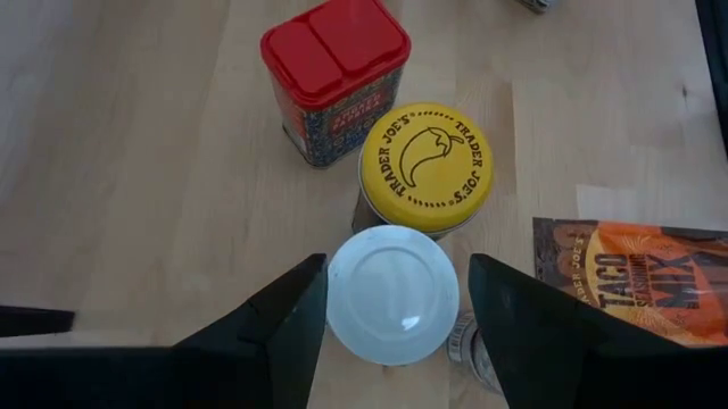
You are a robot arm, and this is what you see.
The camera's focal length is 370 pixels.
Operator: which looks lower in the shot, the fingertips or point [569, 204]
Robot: The fingertips are lower in the shot.
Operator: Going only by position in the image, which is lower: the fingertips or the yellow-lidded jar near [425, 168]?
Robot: The fingertips are lower in the image.
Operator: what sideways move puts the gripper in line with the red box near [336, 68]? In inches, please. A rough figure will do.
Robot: 1 inch to the left.
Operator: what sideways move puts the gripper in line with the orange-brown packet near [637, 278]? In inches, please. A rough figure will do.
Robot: 6 inches to the right.
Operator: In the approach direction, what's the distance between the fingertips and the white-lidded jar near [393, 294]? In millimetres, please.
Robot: Roughly 5 millimetres.
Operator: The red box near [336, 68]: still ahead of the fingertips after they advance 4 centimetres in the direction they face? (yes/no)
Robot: Yes.
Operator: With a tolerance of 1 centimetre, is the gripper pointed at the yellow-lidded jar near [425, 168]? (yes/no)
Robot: No.
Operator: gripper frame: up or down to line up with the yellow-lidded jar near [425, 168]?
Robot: It's up.
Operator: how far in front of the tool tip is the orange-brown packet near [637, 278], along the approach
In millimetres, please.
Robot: Roughly 102 millimetres.
